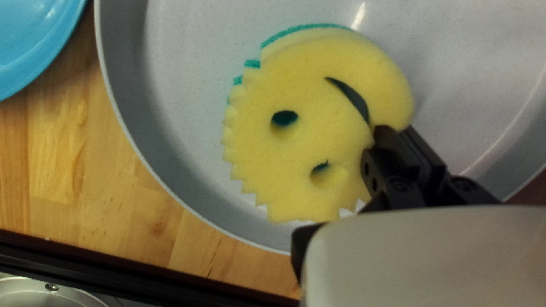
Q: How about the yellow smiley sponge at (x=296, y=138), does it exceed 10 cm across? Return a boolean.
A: false
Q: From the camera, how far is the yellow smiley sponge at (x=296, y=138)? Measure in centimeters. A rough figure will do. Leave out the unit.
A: 15
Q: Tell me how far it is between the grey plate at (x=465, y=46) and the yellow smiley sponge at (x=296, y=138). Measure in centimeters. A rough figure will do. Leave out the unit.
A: 11
